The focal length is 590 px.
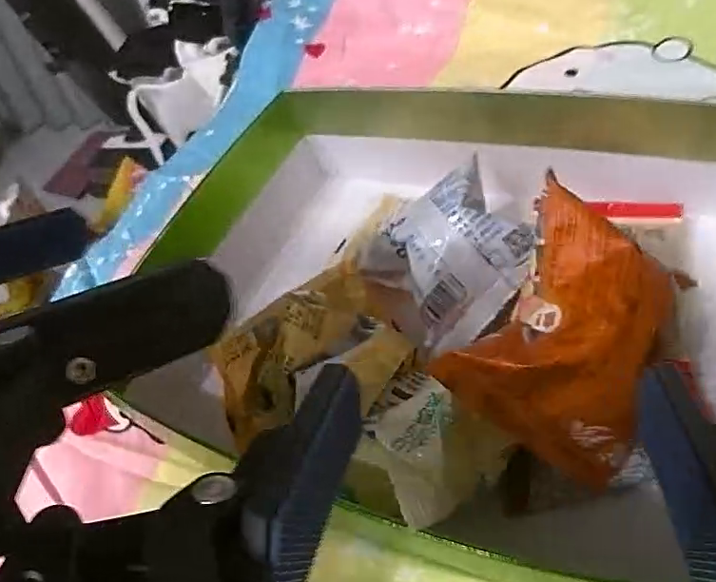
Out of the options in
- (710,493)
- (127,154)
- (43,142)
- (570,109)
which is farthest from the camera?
(43,142)

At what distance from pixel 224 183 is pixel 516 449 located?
20.2cm

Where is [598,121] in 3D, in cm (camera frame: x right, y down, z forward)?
(10.9, -7.8, 24.4)

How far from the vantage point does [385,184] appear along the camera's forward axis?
35.3 cm

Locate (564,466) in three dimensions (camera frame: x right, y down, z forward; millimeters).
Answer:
(67, 61, 183)

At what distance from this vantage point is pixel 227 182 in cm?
31.3

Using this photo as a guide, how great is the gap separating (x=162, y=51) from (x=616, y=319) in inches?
22.15

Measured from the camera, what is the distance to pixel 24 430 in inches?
2.91

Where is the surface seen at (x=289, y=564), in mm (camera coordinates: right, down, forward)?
(-11, 38, 77)

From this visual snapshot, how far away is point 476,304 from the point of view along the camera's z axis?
0.733 ft

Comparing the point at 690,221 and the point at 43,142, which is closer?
the point at 690,221

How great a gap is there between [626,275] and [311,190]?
0.772 ft

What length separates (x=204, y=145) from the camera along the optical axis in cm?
44.2

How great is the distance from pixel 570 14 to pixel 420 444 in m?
0.35

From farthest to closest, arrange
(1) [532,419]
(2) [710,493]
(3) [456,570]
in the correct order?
(3) [456,570] > (1) [532,419] > (2) [710,493]

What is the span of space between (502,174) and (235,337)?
0.16 metres

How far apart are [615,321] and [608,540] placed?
0.08 meters

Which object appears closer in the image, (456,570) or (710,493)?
(710,493)

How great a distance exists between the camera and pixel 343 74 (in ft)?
1.48

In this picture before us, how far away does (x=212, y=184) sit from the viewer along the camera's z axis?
306mm

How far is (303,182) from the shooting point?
0.36 m

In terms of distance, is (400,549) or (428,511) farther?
(400,549)

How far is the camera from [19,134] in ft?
6.54
